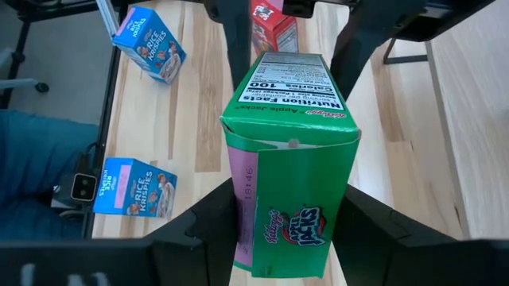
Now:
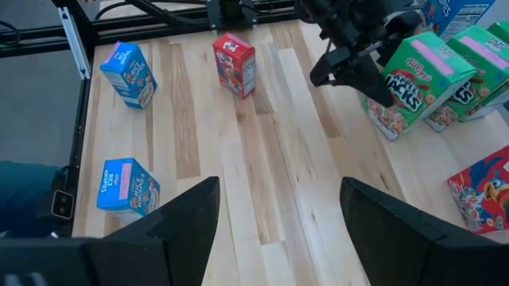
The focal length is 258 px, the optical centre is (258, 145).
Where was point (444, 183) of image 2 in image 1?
out of view
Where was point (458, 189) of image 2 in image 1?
out of view
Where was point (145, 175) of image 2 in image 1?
[153, 172]
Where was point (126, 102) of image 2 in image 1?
[150, 75]
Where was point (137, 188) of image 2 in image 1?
[139, 191]
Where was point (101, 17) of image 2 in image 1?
out of view
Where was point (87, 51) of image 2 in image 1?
[120, 10]
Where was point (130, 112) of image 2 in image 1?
[156, 86]
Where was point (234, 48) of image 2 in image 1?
[267, 16]
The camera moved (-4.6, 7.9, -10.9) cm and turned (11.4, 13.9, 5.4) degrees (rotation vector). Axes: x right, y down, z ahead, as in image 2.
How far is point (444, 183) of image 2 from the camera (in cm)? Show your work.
In image 1: out of view, so can't triangulate
Depth ≈ 33.8 cm
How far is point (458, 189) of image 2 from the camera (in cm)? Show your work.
In image 1: out of view, so can't triangulate
Depth ≈ 31.5 cm
